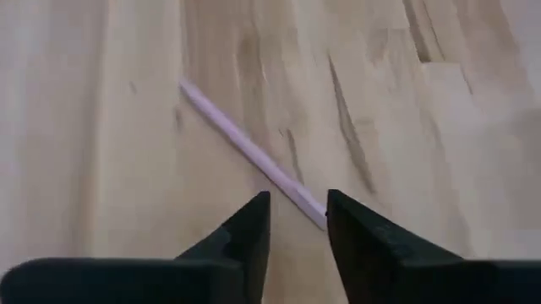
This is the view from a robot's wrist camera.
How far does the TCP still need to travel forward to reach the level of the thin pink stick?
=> That'd be 5.3 cm.
